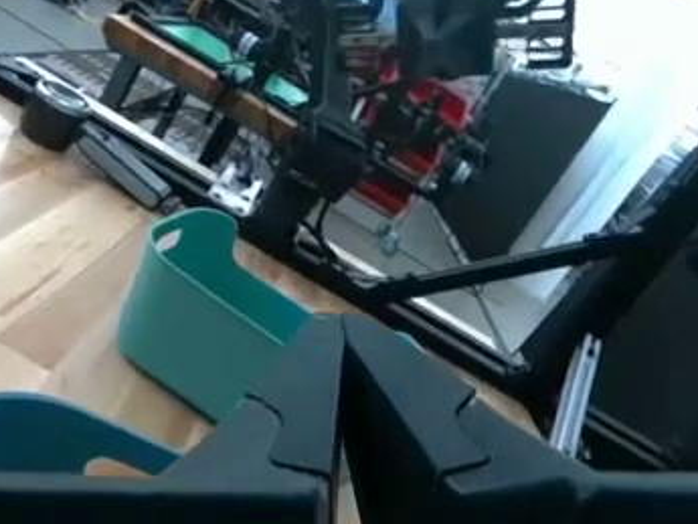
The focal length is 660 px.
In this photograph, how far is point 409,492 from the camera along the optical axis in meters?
0.071

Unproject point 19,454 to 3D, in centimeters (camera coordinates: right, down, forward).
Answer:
(-11.7, 6.8, 22.5)

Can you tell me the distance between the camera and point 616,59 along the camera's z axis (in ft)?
14.204

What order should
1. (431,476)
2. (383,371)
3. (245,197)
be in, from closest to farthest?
(431,476) < (383,371) < (245,197)

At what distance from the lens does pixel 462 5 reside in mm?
492

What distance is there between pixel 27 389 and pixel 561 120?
4.583 meters

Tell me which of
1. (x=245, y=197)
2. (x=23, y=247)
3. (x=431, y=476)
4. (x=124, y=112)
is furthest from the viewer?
(x=124, y=112)

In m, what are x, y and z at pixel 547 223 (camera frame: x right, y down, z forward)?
(1.262, -0.255, 4.350)

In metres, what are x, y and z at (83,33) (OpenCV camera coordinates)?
(-2.089, -1.803, 4.896)

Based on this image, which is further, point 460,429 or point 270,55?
point 270,55

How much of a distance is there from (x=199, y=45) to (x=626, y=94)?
3.166 metres

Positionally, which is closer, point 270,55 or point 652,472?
point 652,472

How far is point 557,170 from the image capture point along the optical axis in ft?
14.625

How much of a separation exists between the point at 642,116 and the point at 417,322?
3767 millimetres

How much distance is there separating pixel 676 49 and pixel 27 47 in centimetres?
391.6

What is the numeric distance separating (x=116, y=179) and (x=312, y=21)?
0.344 m

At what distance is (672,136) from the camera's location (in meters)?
3.810

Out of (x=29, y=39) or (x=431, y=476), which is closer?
(x=431, y=476)

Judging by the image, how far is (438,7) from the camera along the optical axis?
0.499 meters

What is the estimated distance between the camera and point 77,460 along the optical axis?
0.238m

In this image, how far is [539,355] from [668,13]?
3996 millimetres

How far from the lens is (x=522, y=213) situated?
15.313 ft

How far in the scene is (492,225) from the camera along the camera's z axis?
4.877 meters
